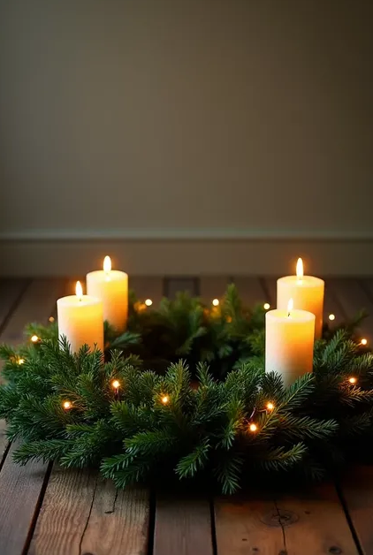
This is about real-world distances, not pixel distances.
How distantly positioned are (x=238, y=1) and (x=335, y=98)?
562 millimetres

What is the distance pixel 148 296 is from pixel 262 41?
115cm

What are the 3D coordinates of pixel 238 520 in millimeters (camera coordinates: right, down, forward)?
(95, 444, 1636)

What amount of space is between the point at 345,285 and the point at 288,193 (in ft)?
1.54

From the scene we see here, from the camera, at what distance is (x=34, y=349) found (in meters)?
2.11

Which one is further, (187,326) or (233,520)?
(187,326)

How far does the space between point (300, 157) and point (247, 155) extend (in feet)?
0.74

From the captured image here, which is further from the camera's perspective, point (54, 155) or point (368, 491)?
point (54, 155)

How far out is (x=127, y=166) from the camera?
3.77 meters

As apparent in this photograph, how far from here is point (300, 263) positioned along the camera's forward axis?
2.23m

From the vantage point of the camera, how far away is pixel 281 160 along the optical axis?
376 cm

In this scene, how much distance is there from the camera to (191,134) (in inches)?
147

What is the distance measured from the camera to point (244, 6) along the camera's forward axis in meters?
3.63

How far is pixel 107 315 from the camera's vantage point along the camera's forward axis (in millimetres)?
2275

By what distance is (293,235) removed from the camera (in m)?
3.80

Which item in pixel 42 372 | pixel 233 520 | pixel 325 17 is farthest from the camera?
pixel 325 17

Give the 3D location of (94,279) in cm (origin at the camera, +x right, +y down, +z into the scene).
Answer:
(-23, 1, 226)

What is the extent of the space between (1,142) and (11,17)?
0.51 m

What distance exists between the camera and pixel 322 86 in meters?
3.71

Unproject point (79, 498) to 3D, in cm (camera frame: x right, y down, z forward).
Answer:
(-21, 43, 172)

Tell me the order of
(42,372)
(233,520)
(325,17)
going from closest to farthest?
(233,520), (42,372), (325,17)

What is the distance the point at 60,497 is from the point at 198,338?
0.72 metres

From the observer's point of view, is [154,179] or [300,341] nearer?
[300,341]
